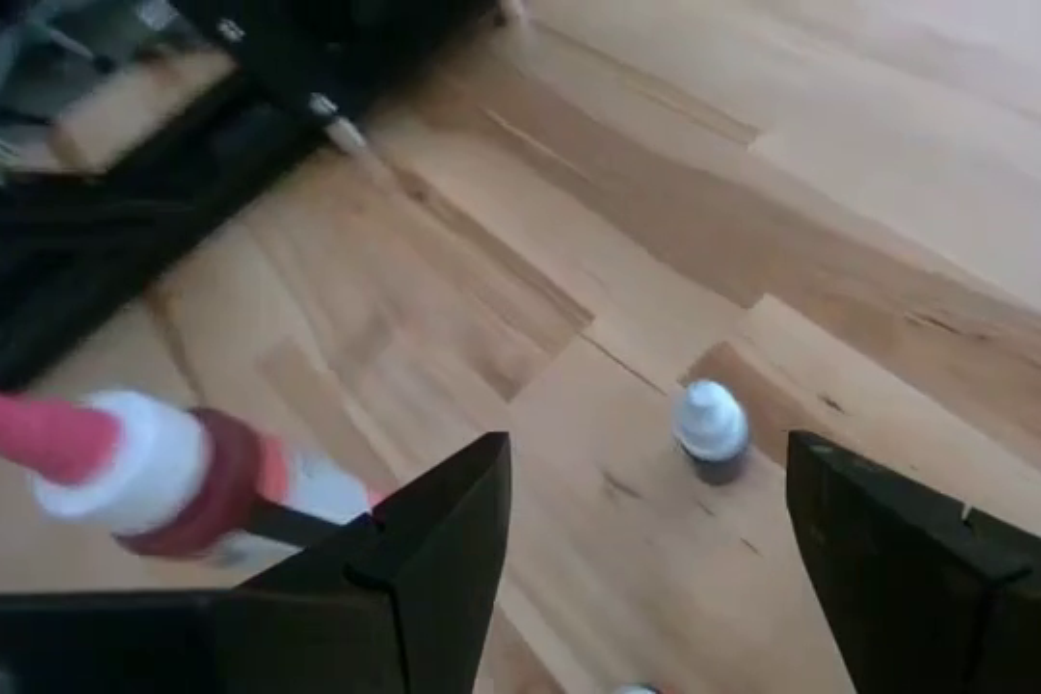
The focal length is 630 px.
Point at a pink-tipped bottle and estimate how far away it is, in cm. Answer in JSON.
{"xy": [155, 471], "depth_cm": 12.3}
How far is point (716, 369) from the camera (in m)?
0.20
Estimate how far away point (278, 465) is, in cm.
15.0
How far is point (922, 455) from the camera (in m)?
0.18
